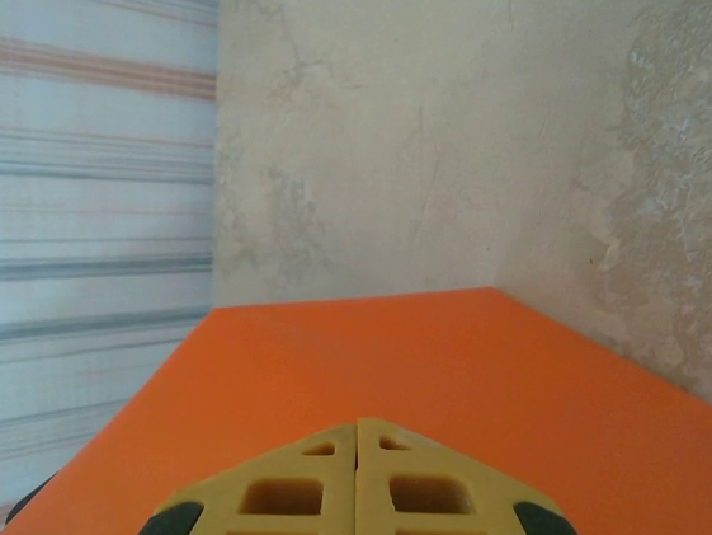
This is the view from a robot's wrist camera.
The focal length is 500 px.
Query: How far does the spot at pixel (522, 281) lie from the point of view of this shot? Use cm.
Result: ~24.4 centimeters
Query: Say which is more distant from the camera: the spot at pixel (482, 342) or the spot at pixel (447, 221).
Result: the spot at pixel (447, 221)
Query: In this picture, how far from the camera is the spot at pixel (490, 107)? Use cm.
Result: ~25.4 centimeters
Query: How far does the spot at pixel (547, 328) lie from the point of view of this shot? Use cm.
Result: ~21.9 centimeters
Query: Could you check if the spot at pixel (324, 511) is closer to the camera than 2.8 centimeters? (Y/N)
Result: N
